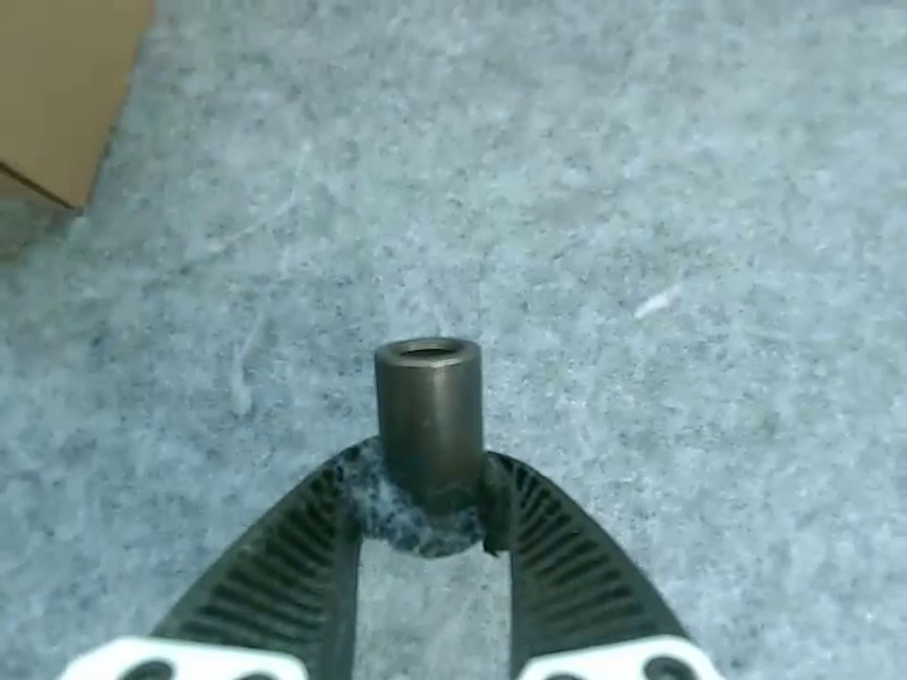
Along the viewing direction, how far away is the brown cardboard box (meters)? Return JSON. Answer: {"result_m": 0.144}
